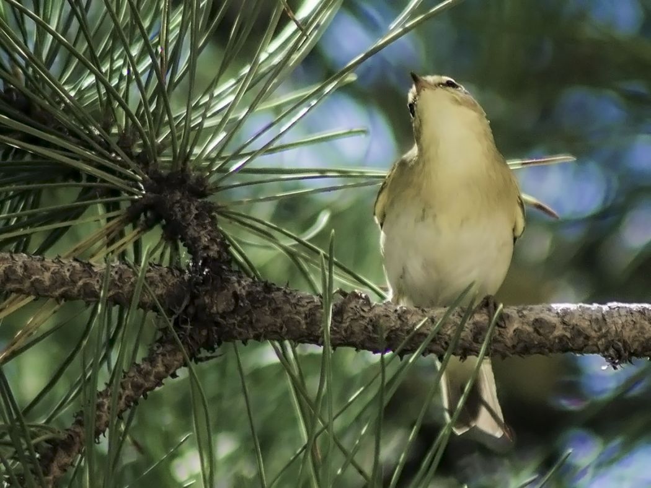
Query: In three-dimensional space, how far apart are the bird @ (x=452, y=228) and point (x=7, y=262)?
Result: 158 millimetres
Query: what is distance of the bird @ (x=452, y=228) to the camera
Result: 381 millimetres
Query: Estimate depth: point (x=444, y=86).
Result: 368 millimetres
